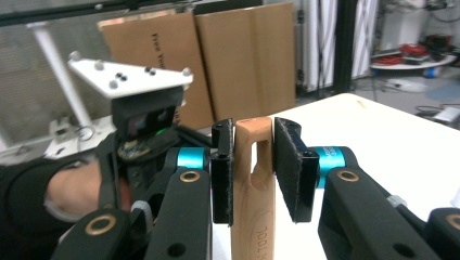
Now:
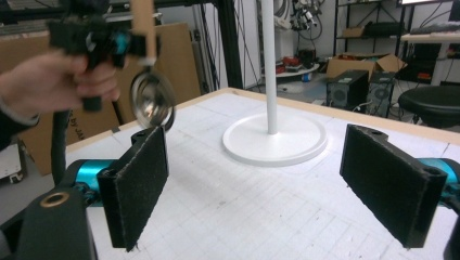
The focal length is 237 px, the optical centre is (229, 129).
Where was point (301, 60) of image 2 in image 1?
[428, 49]
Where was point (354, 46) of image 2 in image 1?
out of view
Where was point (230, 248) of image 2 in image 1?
out of view
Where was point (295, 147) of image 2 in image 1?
out of view
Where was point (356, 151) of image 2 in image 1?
on the gripper
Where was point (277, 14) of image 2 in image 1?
out of view
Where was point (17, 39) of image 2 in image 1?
[136, 20]
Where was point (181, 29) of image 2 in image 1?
[285, 10]
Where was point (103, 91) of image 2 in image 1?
hidden
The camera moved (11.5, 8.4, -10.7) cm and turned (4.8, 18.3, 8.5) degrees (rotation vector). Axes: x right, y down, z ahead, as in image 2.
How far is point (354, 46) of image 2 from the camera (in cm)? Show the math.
In image 1: out of view, so can't triangulate
Estimated depth ≈ 308.4 cm
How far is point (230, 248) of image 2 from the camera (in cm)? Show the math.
In image 1: out of view, so can't triangulate
Estimated depth ≈ 26.8 cm
